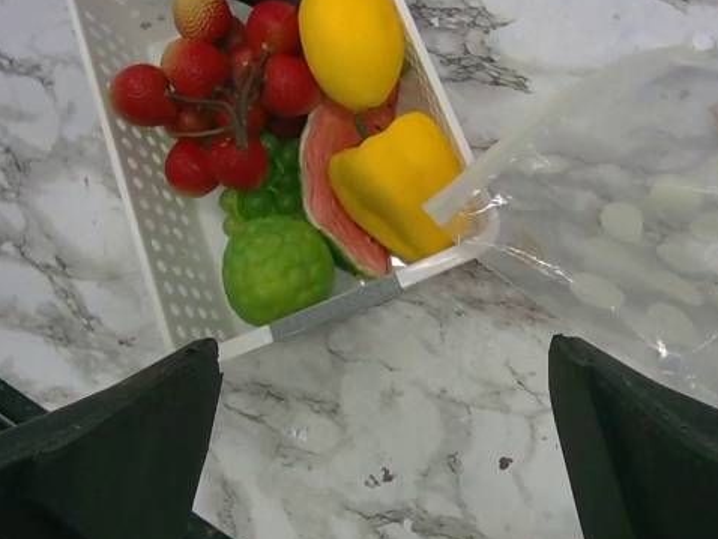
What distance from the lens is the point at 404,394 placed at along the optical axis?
39.9cm

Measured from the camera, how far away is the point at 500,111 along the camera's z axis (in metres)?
0.414

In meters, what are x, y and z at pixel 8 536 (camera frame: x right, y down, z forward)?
(-0.042, 0.032, 0.073)

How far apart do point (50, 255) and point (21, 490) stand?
463 mm

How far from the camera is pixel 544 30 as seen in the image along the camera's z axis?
16.37 inches

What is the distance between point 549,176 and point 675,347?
0.140 meters

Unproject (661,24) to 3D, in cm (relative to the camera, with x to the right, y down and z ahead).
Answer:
(21.2, -17.2, 39.5)

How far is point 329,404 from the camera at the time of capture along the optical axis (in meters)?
0.411

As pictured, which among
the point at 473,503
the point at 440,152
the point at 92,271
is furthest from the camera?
the point at 92,271

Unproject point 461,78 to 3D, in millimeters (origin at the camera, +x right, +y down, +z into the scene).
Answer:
(75, -139, 426)

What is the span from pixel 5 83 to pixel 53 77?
4.7 centimetres

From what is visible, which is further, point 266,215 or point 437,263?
point 266,215

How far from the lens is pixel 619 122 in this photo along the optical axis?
0.391 meters

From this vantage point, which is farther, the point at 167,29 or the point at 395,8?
the point at 167,29

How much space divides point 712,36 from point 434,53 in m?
0.194

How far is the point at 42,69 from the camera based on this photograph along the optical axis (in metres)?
0.522

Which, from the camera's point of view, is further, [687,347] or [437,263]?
[687,347]

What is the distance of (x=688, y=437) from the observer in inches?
3.03

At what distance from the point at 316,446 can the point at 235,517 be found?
76 mm

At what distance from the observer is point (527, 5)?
42.2 cm

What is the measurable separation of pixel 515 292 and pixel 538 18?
0.201m

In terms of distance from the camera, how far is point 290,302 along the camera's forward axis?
364mm

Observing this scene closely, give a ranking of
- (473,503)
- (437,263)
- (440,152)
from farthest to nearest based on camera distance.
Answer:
(473,503) > (440,152) > (437,263)
